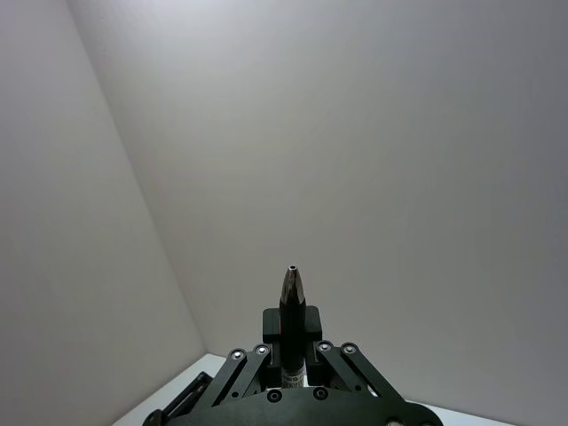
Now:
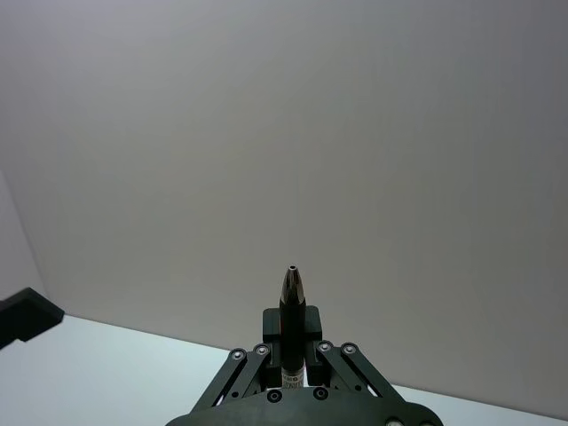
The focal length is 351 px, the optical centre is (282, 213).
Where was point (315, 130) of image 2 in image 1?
[409, 187]
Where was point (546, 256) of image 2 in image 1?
out of view
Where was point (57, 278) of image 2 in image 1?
[202, 327]
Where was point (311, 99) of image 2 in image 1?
[401, 161]
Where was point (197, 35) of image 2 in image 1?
[293, 122]
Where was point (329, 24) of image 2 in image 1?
[407, 96]
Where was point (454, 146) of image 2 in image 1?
[558, 188]
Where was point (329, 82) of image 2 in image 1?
[416, 145]
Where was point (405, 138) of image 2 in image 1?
[501, 186]
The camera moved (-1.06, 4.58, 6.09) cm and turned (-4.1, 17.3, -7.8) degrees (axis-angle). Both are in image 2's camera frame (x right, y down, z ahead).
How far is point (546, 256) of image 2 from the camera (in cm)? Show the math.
Same point in image 1: out of view, so can't triangulate
Depth ≈ 34.7 cm
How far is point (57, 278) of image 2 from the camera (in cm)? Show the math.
Same point in image 1: (202, 327)
Lens distortion: small
With the camera's turn undone = (202, 327) rotated by (4.1, -17.3, 7.8) degrees = (66, 292)
Shift in y = 292 - 278 = 14 px
Pixels from centre = 292 - 213 = 79 px
Depth = (focal length · move down - pixels from centre · move ahead) / shift = (351 · 4.58 - 79 · 6.09) / 14 = (1607.58 - 481.11) / 14 = 1126.47 / 14 = 80.5 cm
